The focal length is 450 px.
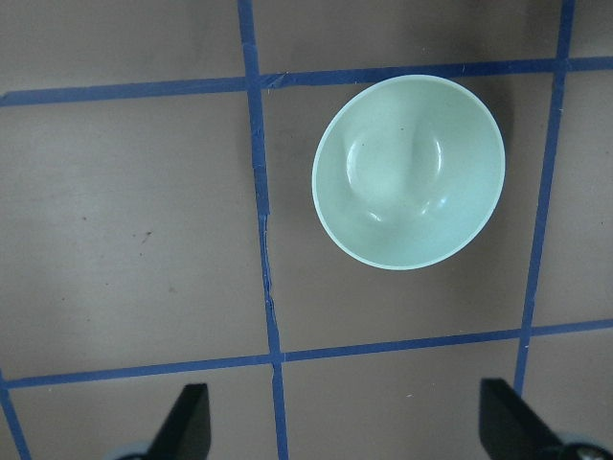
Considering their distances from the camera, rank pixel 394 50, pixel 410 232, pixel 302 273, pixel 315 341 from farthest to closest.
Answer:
pixel 315 341, pixel 302 273, pixel 410 232, pixel 394 50

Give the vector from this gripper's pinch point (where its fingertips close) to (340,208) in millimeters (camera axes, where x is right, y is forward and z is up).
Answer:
(13, 182, 74)

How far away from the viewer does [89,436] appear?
427 mm

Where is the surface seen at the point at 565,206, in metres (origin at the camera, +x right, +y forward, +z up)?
(0.224, 0.387, 0.020)

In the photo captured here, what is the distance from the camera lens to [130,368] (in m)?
0.405

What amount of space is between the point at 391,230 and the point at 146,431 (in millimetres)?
305

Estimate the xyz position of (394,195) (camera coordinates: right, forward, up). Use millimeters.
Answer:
(70, 362, 28)

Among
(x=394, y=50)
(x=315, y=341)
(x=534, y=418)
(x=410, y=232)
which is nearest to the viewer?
(x=534, y=418)

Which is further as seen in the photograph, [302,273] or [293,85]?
[302,273]

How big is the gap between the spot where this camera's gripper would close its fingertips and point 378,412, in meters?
0.319

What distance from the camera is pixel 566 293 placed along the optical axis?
418 millimetres

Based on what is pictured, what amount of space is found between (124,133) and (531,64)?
314 mm

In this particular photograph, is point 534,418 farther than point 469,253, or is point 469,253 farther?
point 469,253

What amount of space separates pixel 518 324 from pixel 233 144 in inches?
12.34

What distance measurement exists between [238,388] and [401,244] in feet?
0.691

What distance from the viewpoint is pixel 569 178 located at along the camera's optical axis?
1.241 ft

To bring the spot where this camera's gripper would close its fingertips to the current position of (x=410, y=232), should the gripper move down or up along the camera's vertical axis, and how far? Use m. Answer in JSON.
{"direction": "up", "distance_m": 0.056}

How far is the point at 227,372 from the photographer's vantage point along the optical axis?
1.361ft

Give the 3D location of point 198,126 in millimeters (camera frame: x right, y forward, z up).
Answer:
(-83, 336, 78)

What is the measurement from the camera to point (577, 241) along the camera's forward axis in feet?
1.311

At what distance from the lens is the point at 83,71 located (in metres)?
0.316

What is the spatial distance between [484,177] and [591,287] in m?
0.192

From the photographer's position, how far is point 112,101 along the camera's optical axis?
0.325 meters

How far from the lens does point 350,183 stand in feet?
1.161

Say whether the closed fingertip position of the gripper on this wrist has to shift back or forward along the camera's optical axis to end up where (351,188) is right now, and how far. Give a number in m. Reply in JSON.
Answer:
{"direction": "forward", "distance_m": 0.195}

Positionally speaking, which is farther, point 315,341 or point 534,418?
point 315,341

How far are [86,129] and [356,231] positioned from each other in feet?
0.708
